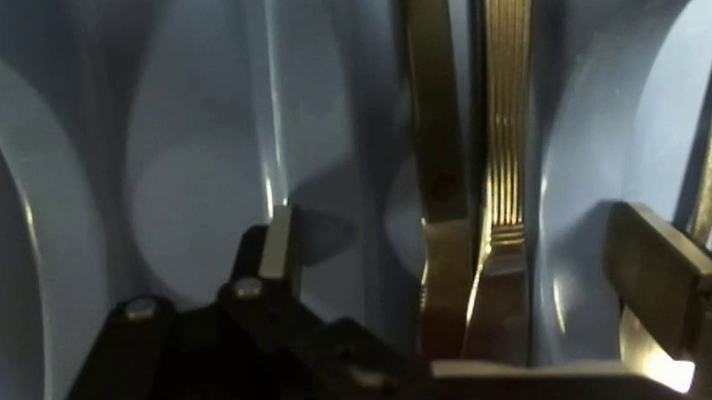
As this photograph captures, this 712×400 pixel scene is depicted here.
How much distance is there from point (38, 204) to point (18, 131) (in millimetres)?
21

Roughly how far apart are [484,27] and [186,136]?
7.9cm

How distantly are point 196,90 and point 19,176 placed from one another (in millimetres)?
50

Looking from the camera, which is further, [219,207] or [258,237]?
[219,207]

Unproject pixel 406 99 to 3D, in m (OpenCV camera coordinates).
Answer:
(0.013, -0.025, 0.152)

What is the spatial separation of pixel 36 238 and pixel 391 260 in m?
0.095

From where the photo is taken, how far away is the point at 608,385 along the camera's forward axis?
0.303 feet

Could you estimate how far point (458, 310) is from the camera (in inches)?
6.82

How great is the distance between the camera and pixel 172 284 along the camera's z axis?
17.1 centimetres

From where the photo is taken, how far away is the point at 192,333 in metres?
0.113

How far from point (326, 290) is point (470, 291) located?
0.040 m

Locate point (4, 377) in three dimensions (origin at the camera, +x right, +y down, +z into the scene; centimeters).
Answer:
(-10.4, 5.3, 18.0)

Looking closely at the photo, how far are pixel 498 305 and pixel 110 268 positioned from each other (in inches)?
4.20

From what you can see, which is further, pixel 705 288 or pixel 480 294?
pixel 480 294

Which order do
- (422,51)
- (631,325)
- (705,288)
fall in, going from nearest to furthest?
(705,288), (422,51), (631,325)

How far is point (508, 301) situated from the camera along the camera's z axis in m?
0.171

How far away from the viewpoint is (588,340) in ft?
0.563

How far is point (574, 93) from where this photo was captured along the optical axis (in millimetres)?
147

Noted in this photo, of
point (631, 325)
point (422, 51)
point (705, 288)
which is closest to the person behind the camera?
point (705, 288)

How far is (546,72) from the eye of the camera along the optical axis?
148 millimetres

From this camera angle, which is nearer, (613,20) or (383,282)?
(613,20)

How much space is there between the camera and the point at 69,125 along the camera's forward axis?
146mm

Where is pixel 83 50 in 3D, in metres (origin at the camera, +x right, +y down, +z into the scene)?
(-0.066, -0.037, 0.144)
